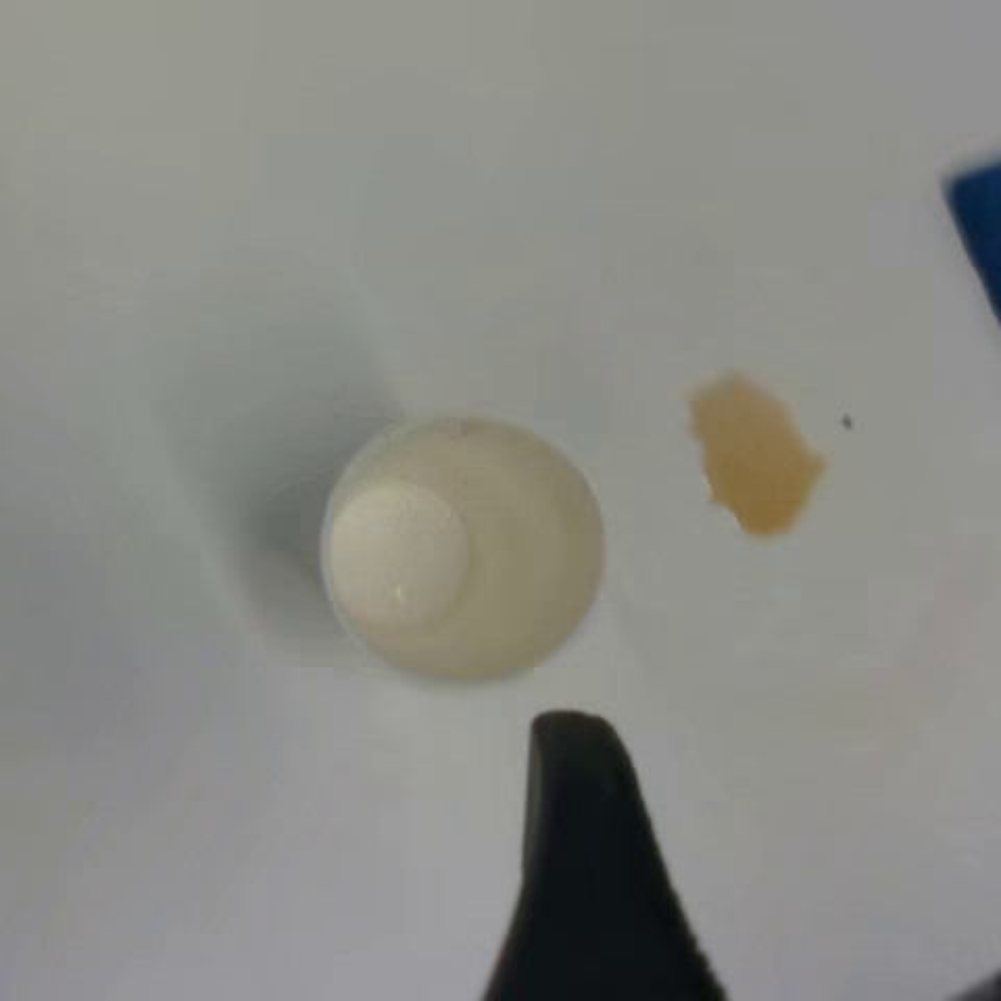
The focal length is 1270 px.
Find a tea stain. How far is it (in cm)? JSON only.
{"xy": [762, 470], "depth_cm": 54.2}
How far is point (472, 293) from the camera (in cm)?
52.7
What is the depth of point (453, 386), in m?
0.523
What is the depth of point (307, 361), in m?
0.514
